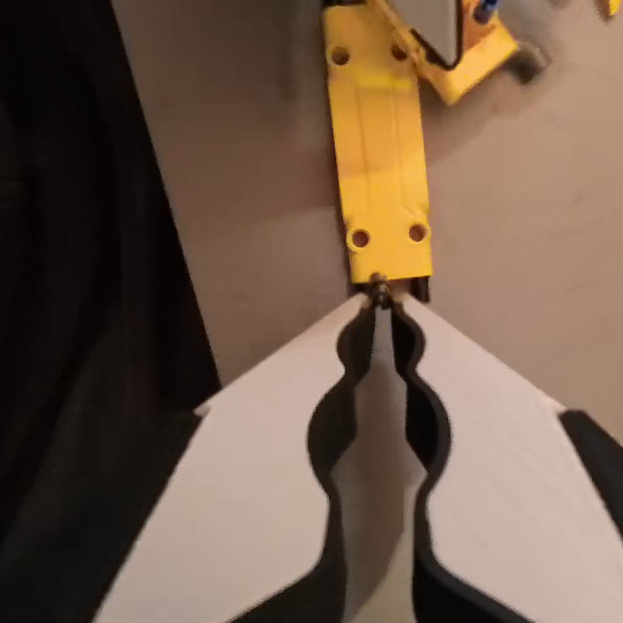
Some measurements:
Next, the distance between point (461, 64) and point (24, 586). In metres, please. 0.154 metres.
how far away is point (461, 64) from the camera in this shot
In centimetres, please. 16.3 centimetres.
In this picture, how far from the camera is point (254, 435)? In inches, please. 3.6 inches.
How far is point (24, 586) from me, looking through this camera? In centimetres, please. 7.2 centimetres.
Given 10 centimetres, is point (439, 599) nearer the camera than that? Yes.
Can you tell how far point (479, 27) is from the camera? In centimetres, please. 16.4 centimetres.
